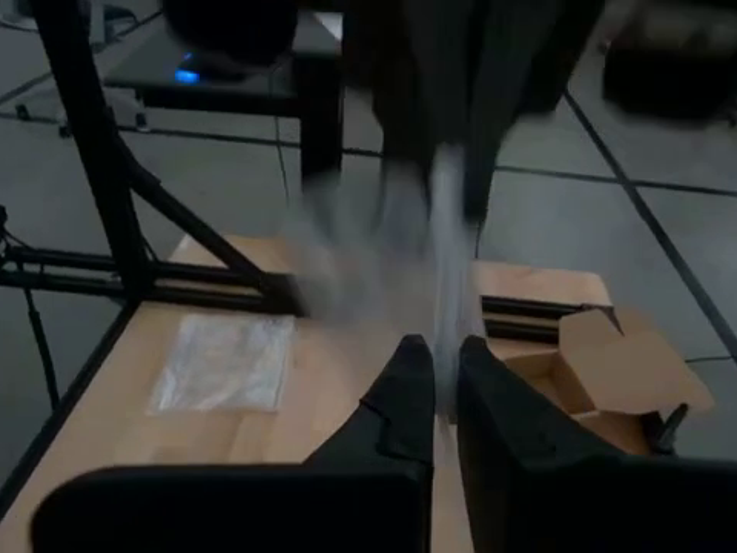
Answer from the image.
Range to the surface at (28, 463)?
approx. 0.554 meters
How far does the camera sit from the surface at (217, 266)?
approx. 0.793 meters
Guess how far the surface at (17, 158) is from the lens.
approx. 2.341 meters
The surface at (493, 106) — depth?
approx. 0.113 meters
If you measured from the camera, would the surface at (45, 238) or the surface at (547, 220) be closer?
the surface at (45, 238)
What's the spatial distance between the surface at (493, 106) and the surface at (547, 220)?
approx. 2.318 meters
